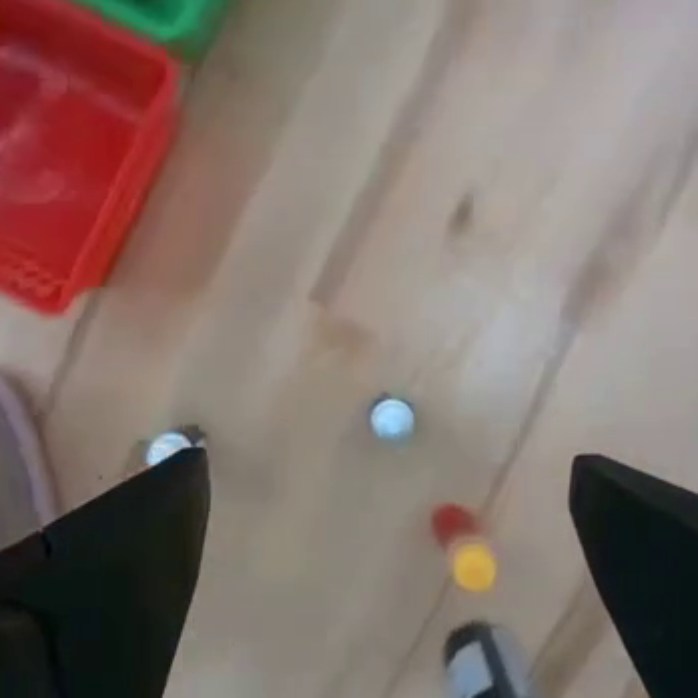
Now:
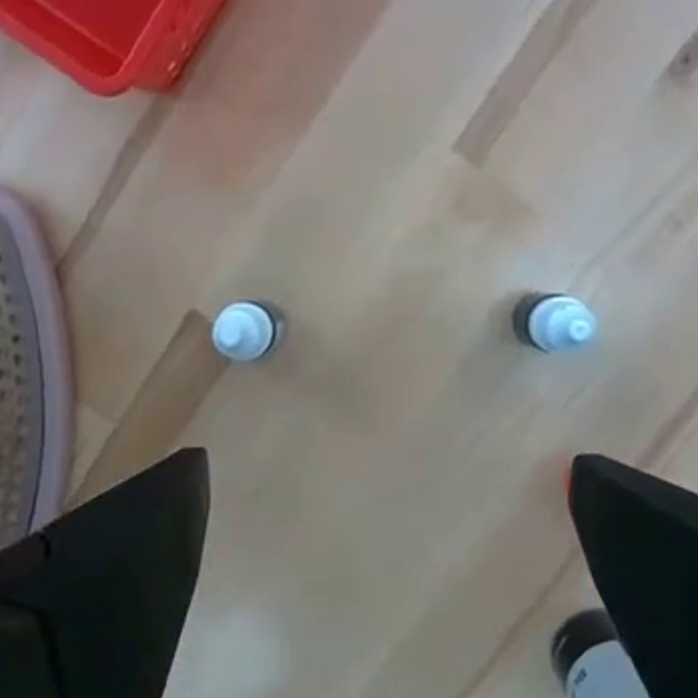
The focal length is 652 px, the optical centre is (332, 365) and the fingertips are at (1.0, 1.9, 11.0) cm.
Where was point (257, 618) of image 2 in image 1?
[218, 659]
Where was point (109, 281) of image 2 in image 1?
[74, 424]
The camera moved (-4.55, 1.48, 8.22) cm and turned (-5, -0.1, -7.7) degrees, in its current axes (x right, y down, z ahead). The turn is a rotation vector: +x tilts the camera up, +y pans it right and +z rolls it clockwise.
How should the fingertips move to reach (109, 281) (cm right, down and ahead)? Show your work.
In image 1: (74, 424)
Lens distortion: small
With the camera's turn undone = (74, 424) rotated by (5, 0.1, 7.7) degrees = (74, 332)
Disparity in y = 332 - 281 = 51 px
Pixels from centre = 332 - 365 = -33 px
Depth = (focal length × move down - pixels from centre × move ahead) / disparity = (652 × 1.48 - (-33) × 8.22) / 51 = (964.96 - (-271.26)) / 51 = 1236.22 / 51 = 24.2 cm
Right of the camera = (x - centre x) × depth / focal length = (109 - 332) × 24.2 / 652 = -8.3 cm
Down from the camera = (y - centre y) × depth / focal length = (281 - 365) × 24.2 / 652 = -3.1 cm
From the fingertips = (right, down, depth) - fingertips = (-8.3, -3.1, 24.2) - (1.0, 1.9, 11.0) = (-9.3, -5.0, 13.2) cm
If I closed now, would that point be between the fingertips? no
